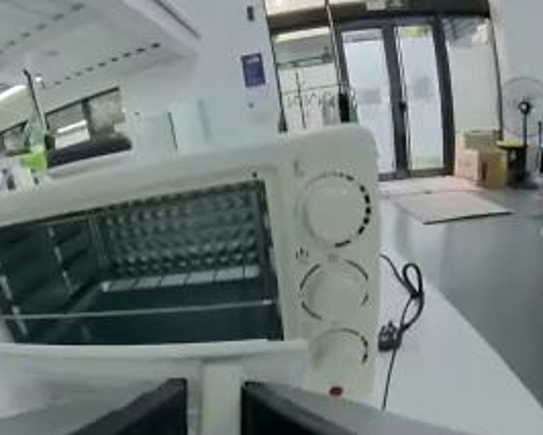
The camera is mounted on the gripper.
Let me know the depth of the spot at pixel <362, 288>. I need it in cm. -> 23.0 cm
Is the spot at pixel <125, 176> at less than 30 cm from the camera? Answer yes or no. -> yes
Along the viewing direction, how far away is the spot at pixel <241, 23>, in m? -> 4.027 m
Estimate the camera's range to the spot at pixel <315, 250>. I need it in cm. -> 22.2 cm
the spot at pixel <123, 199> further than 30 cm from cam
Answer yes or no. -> no
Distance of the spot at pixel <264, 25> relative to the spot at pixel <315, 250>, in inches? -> 185.0 in
